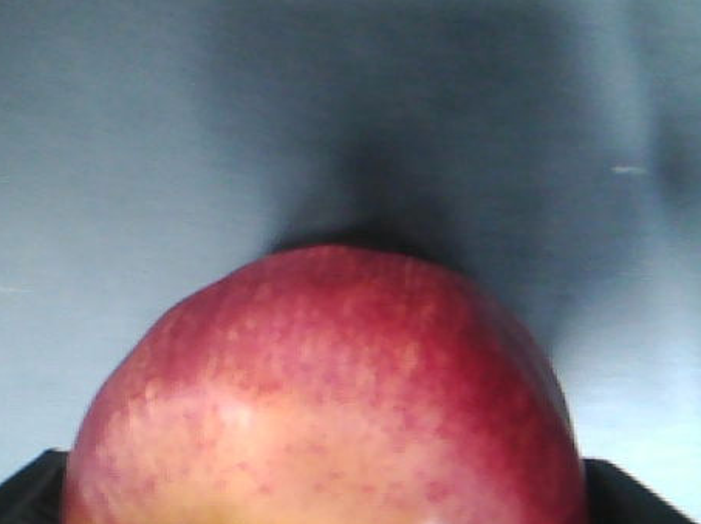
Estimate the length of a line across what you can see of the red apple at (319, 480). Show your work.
Physical size ≈ 6.7 cm
Endpoints: (67, 480), (582, 480)
Size in the image = 582 - 67 = 515 px
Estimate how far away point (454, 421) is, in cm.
9.1
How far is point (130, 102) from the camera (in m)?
0.148
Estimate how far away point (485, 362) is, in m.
0.097
